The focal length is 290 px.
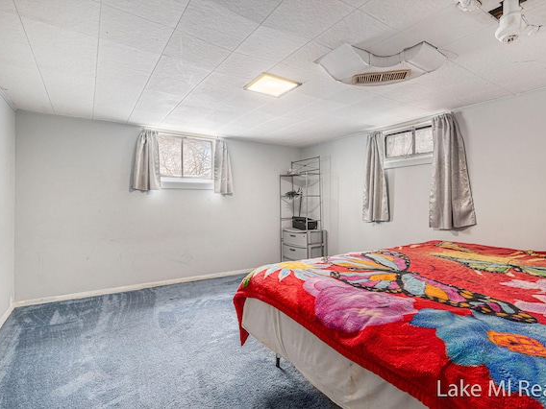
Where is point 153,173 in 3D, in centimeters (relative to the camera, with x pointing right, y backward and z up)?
(-167, -405, 44)

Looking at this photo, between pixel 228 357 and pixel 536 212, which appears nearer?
pixel 228 357

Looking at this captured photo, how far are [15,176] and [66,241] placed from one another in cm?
92

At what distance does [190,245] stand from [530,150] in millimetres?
4324

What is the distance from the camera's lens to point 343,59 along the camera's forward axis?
204 cm

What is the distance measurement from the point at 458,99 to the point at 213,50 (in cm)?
252

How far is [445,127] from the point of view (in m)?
3.25

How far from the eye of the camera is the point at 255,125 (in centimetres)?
395

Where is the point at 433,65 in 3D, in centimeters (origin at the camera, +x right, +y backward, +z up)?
(120, -211, 104)

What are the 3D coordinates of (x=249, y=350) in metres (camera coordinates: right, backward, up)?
(-0.19, -2.29, -1.17)

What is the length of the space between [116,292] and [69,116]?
90.9 inches

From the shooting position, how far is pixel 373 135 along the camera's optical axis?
4.10 metres

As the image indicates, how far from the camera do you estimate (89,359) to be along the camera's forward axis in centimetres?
221

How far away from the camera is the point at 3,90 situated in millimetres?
2787

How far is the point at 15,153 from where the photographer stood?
3390 mm

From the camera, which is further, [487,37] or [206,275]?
[206,275]

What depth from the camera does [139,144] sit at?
3.99 m

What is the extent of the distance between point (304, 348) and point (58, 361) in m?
1.98

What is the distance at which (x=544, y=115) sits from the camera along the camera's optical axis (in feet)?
8.58

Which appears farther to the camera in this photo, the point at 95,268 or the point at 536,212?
the point at 95,268

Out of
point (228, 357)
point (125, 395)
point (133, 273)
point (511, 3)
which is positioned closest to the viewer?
point (511, 3)

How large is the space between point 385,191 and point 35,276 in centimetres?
456

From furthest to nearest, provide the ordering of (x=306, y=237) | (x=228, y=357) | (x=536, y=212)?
(x=306, y=237)
(x=536, y=212)
(x=228, y=357)
